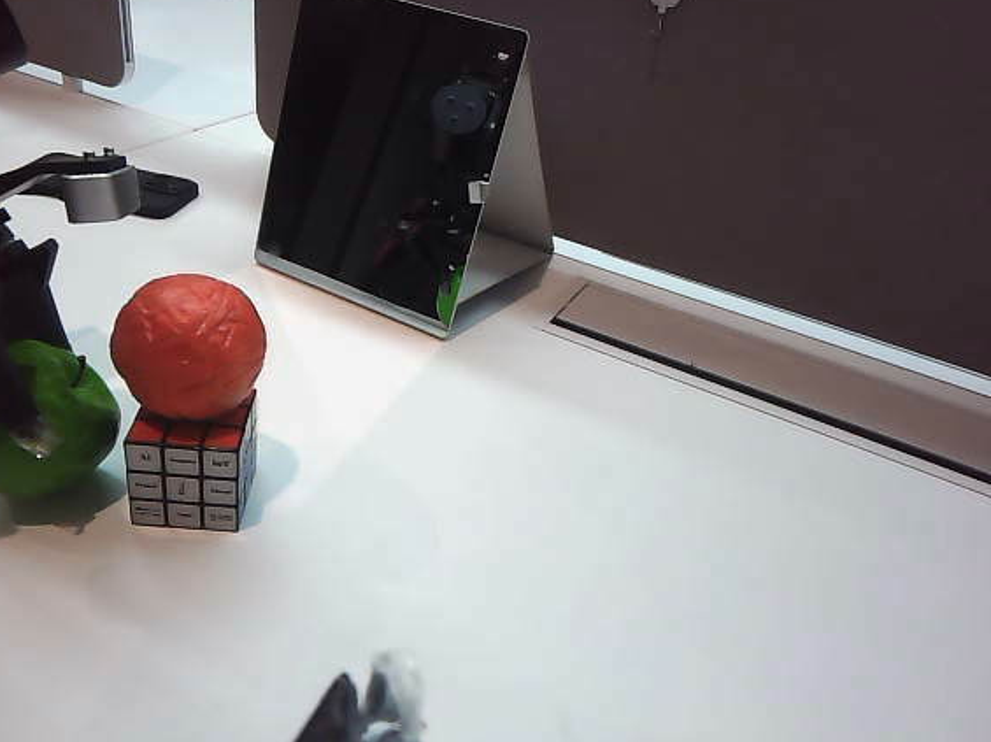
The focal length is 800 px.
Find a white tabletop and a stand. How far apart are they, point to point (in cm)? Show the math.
White tabletop: at (606, 556), depth ≈ 45.9 cm
Stand: at (397, 153), depth ≈ 62.1 cm
Gap in the image plane ≈ 30.6 cm
Depth gap = 62.1 − 45.9 = 16.2 cm
Straight-line distance = √(gap in the image plane² + depth gap²) = √(30.6² + 16.2²) = 34.6 cm
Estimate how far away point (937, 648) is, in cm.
43.4
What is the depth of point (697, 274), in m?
0.741
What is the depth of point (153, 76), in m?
1.111
